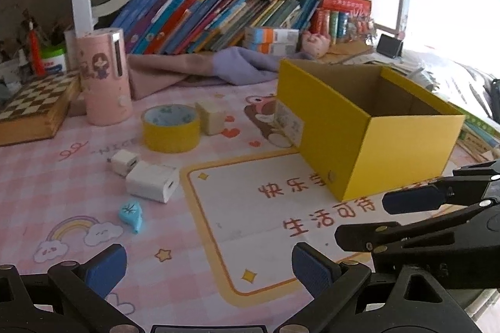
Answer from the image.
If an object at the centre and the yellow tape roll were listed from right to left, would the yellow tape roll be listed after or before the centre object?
after
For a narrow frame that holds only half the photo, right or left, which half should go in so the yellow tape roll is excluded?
right
